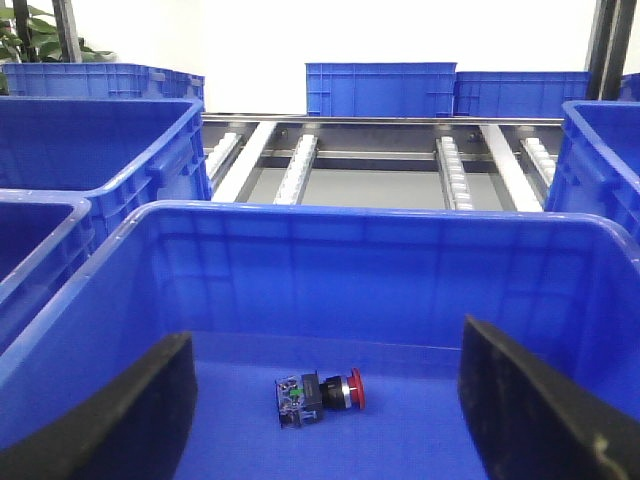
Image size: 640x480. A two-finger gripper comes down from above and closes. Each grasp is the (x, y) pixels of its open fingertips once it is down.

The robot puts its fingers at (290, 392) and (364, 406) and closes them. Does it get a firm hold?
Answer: No

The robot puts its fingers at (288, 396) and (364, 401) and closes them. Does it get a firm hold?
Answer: No

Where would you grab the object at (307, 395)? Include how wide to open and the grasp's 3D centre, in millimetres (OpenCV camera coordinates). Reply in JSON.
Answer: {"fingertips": [[314, 442], [318, 368]], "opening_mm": 79, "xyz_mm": [-6, 157, 446]}

